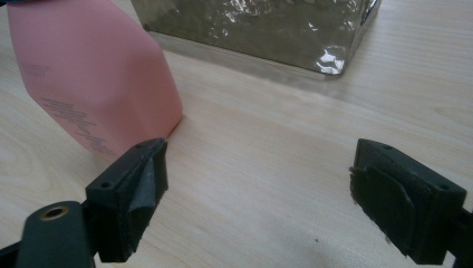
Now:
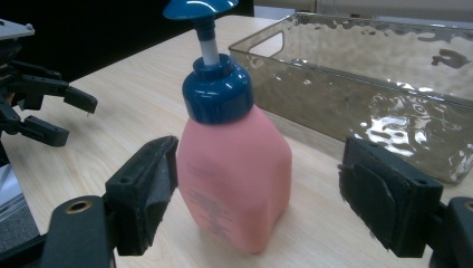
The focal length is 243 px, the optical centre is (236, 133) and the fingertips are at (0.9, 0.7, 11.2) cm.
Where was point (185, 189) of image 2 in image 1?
[40, 100]
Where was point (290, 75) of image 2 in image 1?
out of view
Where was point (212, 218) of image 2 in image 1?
[84, 130]
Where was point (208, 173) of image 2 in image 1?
[42, 68]
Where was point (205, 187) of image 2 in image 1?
[50, 87]
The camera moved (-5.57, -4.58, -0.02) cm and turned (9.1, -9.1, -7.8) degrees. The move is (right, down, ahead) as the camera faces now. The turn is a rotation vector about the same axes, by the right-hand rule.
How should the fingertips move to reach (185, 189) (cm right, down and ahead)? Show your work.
Match in image 1: (40, 100)
Lens distortion: small
Without the rotation = (40, 100) rotated by (-9.1, 9.1, 7.8) degrees = (102, 119)
Disparity in x = 102 - 185 = -83 px
Pixels from centre = 102 - 236 = -134 px
Depth = (focal length * move right - pixels from centre * move ahead) / disparity = (243 * (-5.57) - (-134) * (-0.02)) / (-83) = (-1353.51 - 2.68) / (-83) = -1356.19 / (-83) = 16.3 cm
Right of the camera = (x - centre x) * depth / focal length = (185 - 236) * 16.3 / 243 = -3.4 cm
Down from the camera = (y - centre y) * depth / focal length = (189 - 133) * 16.3 / 243 = 3.8 cm
Offset = (right, down, depth) - fingertips = (-3.4, 3.8, 16.3) - (0.9, 0.7, 11.2) = (-4.3, 3.1, 5.1) cm
Between the fingers? no
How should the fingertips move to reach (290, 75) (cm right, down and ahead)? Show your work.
Match in image 1: out of view, so can't triangulate
Depth ≈ 25.2 cm
Right of the camera = (x - centre x) * depth / focal length = (290 - 236) * 25.2 / 243 = 5.6 cm
Down from the camera = (y - centre y) * depth / focal length = (75 - 133) * 25.2 / 243 = -6.0 cm
Offset = (right, down, depth) - fingertips = (5.6, -6.0, 25.2) - (0.9, 0.7, 11.2) = (4.7, -6.7, 14.0) cm
Between the fingers? no
